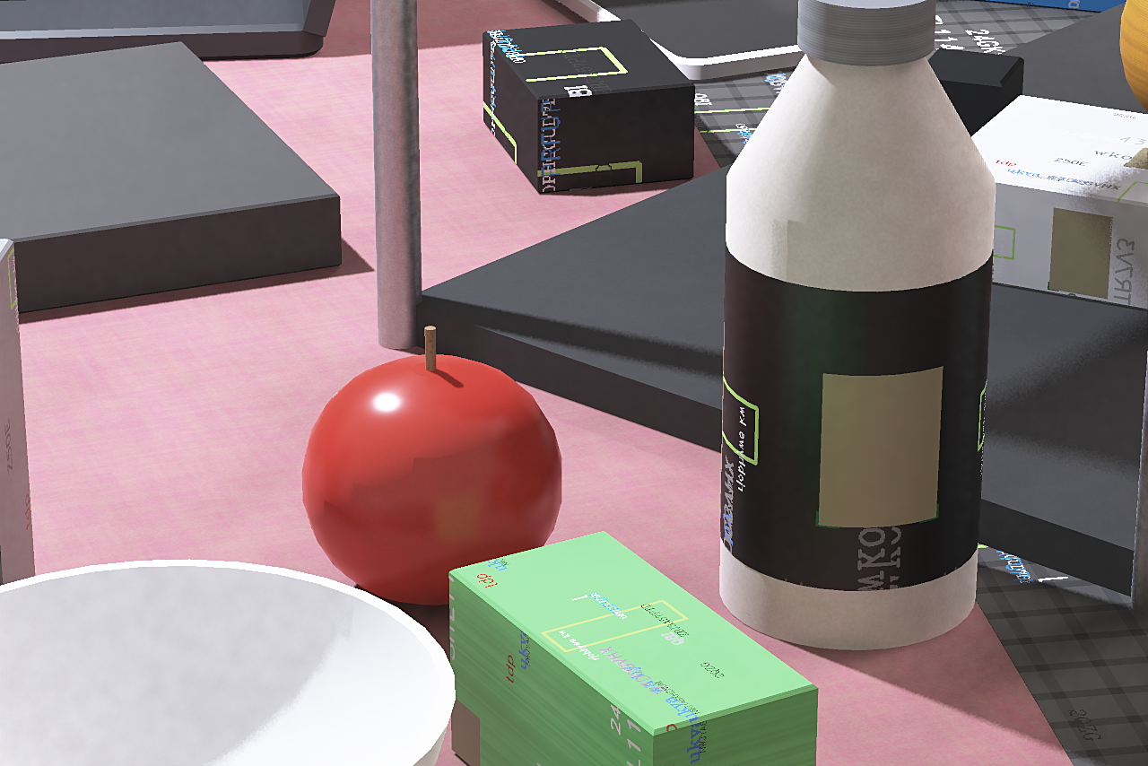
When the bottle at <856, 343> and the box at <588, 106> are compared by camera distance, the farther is the box.
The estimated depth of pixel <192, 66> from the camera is 113.3 cm.
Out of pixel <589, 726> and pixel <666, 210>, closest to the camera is pixel <589, 726>.
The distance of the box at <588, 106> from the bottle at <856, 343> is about 30.9 cm.
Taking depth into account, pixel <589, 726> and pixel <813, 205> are 13.4 cm apart.
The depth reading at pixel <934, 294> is 79.0 cm.
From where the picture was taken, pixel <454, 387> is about 82.1 cm away.
